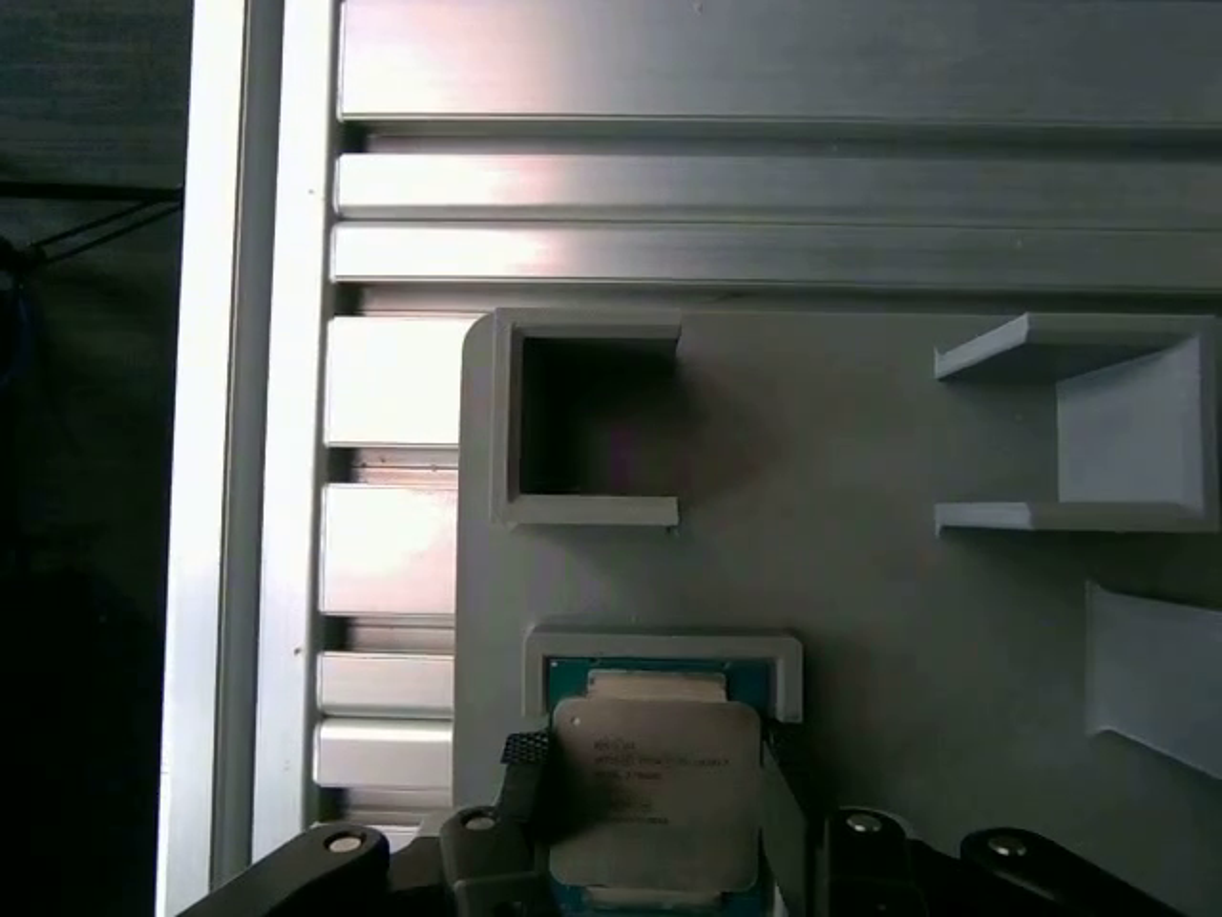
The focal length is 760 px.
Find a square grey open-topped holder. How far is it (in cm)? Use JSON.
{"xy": [1135, 447], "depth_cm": 14.4}
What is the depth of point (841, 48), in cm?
18.1
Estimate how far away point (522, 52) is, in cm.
18.4
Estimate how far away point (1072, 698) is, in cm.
16.7
